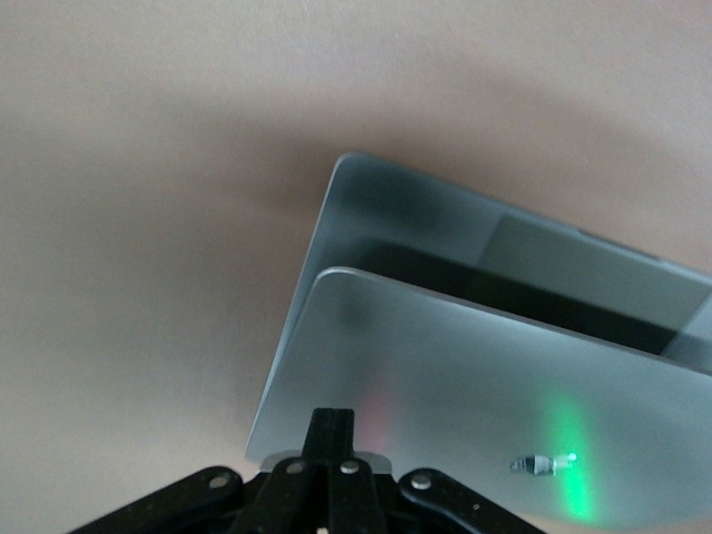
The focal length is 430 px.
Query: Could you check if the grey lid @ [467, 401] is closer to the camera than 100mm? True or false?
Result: false
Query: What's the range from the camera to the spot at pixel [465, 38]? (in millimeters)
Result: 182
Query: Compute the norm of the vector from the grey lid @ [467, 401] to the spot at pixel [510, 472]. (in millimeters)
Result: 82
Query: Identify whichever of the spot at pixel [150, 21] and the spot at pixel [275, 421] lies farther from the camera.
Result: spot at pixel [275, 421]
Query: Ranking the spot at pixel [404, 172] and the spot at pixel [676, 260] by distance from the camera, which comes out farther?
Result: spot at pixel [676, 260]
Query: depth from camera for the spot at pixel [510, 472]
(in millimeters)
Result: 275
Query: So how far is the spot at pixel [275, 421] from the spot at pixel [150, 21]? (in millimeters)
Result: 213
